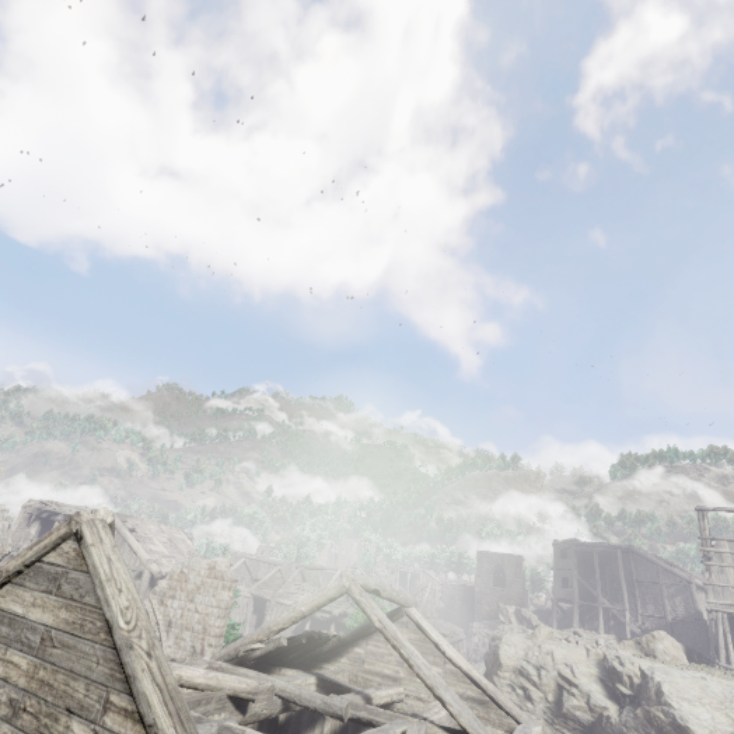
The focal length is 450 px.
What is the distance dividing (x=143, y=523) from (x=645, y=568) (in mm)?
46047

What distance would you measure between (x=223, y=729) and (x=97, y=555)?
5148 mm

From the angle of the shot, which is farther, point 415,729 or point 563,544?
point 563,544

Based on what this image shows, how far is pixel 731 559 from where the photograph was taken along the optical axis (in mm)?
26497

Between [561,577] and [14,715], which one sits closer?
[14,715]

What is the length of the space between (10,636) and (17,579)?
78 centimetres

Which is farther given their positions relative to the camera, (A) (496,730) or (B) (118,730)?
(A) (496,730)

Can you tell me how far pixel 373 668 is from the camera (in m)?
16.8

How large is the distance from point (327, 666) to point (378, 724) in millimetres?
5862

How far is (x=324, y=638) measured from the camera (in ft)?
55.2

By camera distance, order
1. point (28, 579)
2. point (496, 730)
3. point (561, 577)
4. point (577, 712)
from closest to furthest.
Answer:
1. point (28, 579)
2. point (496, 730)
3. point (577, 712)
4. point (561, 577)

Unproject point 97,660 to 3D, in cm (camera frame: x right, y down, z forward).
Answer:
(-327, 354, 533)

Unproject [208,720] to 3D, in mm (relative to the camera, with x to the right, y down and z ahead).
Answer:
(-3175, 6986, 8855)

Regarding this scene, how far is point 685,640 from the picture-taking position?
40.9m

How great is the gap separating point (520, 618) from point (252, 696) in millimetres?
42299

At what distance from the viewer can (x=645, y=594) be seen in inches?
1748

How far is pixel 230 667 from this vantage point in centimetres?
1390

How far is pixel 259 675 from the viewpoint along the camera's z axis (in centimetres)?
1347

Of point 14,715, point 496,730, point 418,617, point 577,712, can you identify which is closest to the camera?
point 14,715

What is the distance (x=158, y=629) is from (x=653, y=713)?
19617mm

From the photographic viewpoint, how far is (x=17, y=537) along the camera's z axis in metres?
31.2

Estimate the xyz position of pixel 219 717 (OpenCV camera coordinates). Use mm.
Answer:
(-3626, 8509, 10884)

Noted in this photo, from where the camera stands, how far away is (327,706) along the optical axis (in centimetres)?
1230
